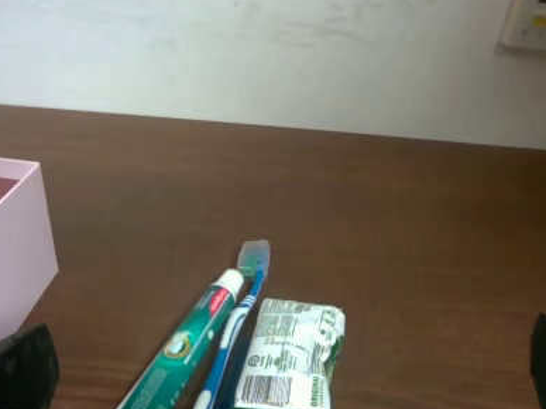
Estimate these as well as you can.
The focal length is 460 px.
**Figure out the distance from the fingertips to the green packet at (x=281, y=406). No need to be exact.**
16 centimeters.

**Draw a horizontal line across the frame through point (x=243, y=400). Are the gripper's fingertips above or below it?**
Above.

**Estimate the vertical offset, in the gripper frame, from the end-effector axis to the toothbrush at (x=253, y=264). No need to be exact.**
14 centimeters down.

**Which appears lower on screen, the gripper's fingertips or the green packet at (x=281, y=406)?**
The green packet at (x=281, y=406).

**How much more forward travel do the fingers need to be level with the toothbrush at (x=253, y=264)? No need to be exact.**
22 centimeters.

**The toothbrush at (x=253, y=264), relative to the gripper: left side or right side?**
Left.

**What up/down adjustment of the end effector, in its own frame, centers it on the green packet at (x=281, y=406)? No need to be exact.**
13 centimeters down.

